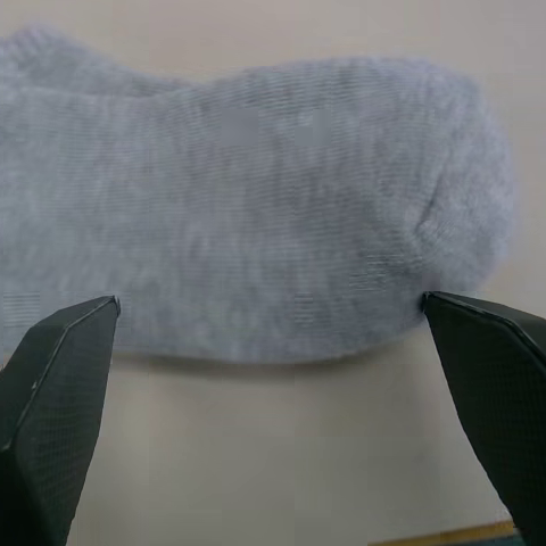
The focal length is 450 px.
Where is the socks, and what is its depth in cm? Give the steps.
Location: (200, 216)
Endpoints: (185, 83), (185, 356)
Span in the image = 356 - 83 = 273 px
True span ≈ 6.9 cm
Distance from the camera = focal length * true span / span in the image = 450 * 6.9 / 273 = 11.4 cm
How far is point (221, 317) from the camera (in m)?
0.10
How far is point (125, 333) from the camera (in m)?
0.11
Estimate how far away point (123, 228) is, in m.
0.11
